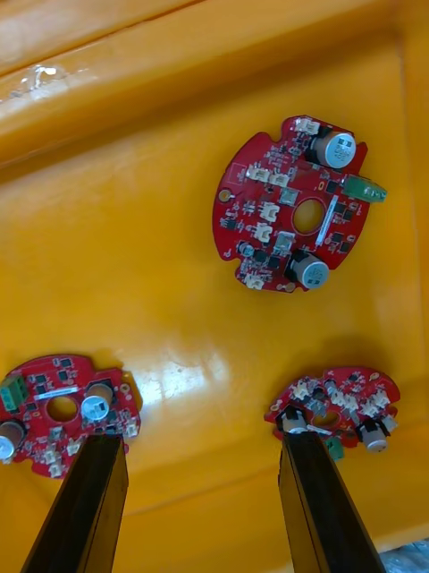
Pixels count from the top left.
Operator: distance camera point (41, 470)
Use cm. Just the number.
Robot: 23.1
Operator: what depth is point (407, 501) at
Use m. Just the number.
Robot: 0.234
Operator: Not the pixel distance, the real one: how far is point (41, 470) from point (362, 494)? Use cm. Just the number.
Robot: 22.2
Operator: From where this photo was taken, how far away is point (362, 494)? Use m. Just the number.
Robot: 0.245
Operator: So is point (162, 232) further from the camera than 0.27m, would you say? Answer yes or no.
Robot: No.
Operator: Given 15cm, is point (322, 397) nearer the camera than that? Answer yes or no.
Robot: No.
